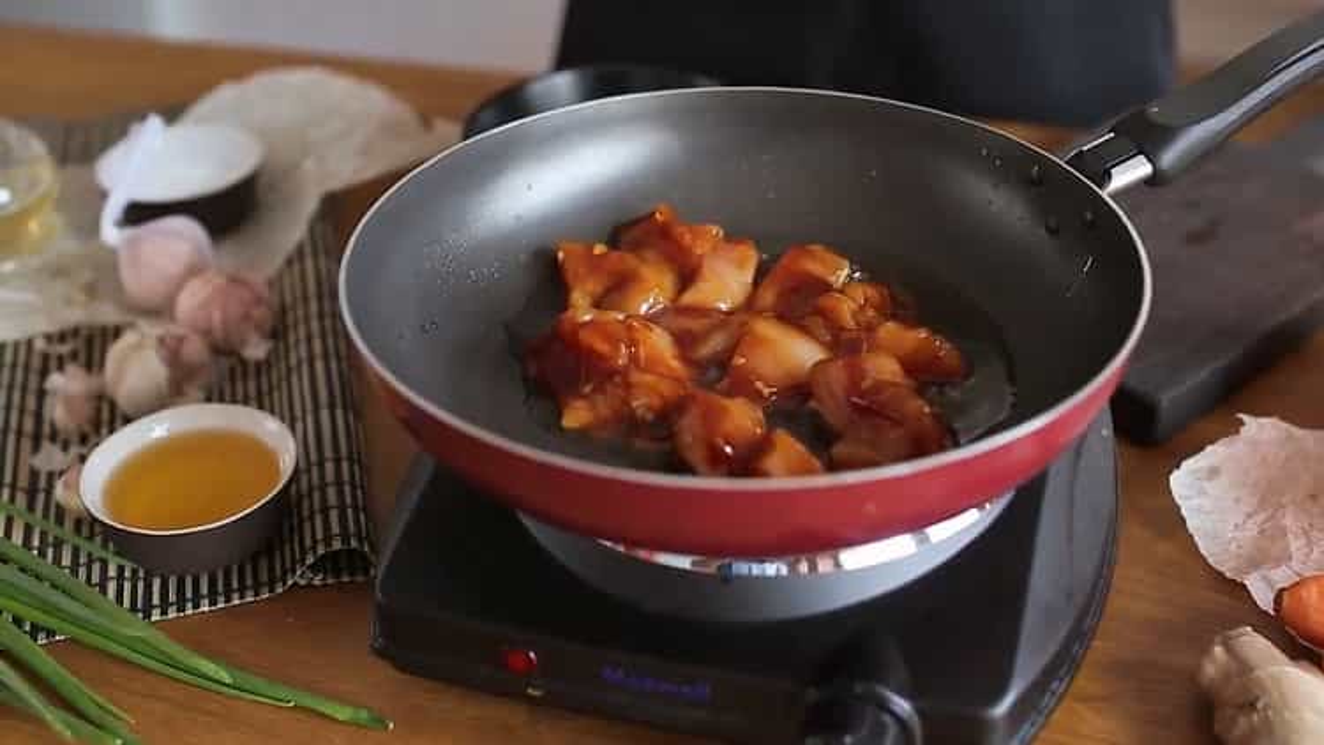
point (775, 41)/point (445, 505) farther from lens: point (775, 41)
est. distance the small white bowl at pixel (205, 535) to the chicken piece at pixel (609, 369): 16 centimetres
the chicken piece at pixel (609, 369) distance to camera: 77 centimetres
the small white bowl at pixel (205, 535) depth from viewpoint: 80 centimetres
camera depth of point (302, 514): 84 centimetres
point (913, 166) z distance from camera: 86 centimetres
